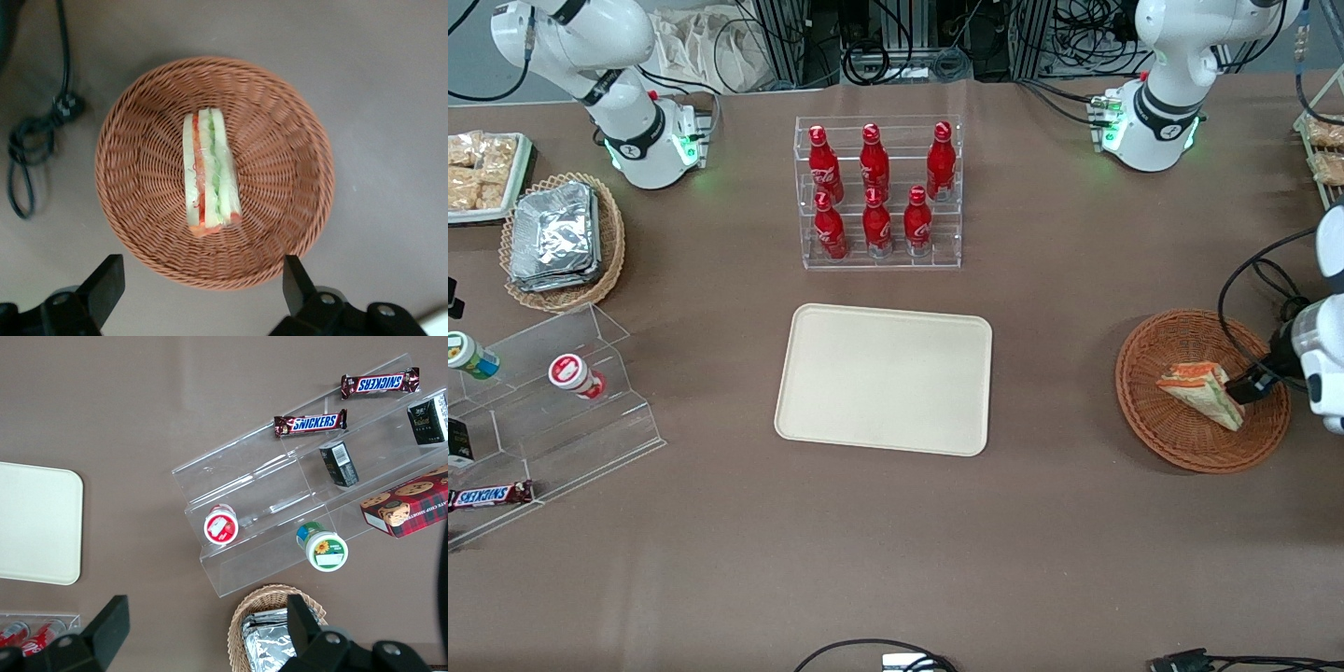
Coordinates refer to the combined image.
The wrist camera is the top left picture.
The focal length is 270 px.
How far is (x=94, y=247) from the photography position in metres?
0.44

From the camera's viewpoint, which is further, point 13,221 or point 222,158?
point 13,221

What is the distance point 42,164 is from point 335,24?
1.472 feet

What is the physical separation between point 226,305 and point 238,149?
10.04 inches

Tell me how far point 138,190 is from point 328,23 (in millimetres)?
326

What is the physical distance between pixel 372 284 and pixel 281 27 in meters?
0.38

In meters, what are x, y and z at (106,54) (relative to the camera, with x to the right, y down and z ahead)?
(-0.159, -0.155, 0.359)

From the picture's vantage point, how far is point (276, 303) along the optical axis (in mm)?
421

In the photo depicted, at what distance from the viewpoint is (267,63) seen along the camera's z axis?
337 mm

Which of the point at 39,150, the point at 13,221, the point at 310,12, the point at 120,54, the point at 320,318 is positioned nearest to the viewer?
the point at 320,318

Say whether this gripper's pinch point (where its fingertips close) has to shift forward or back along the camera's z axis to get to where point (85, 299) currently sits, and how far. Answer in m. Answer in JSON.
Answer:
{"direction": "back", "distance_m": 0.052}

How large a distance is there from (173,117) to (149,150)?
0.191ft

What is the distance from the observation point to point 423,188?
13.84 inches

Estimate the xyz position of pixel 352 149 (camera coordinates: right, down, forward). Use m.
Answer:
(0.164, -0.030, 0.350)

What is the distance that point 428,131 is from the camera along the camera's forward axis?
33.4 cm

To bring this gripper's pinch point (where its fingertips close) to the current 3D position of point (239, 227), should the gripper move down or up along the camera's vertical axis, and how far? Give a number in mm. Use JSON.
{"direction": "down", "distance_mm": 25}

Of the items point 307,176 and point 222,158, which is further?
point 307,176

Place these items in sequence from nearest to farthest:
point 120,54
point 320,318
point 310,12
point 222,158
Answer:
point 320,318
point 222,158
point 310,12
point 120,54

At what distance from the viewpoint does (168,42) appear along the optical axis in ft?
1.14

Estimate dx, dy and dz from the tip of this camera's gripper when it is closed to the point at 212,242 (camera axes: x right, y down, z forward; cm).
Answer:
(-0.8, 5.0, 22.9)

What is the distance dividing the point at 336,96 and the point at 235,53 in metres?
0.14

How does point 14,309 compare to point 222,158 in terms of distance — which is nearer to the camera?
point 14,309

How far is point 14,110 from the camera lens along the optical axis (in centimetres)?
39.4

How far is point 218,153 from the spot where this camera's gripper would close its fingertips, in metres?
0.15

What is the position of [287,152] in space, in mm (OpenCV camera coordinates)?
(80, -24, 351)

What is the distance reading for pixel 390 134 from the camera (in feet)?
1.12

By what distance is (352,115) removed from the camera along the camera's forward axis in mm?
340
